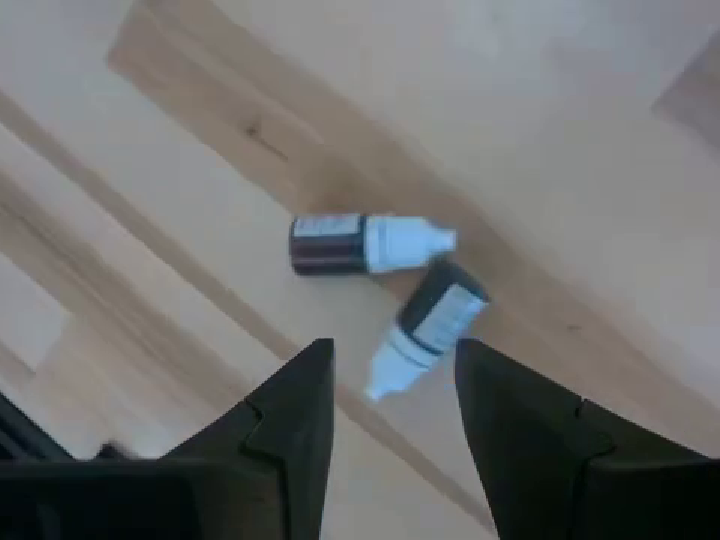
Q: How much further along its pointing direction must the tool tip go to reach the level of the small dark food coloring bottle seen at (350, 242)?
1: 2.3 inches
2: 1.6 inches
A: 2
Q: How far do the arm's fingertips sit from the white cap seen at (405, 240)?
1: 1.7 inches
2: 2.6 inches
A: 1
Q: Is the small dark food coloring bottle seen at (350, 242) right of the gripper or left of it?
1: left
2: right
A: 1
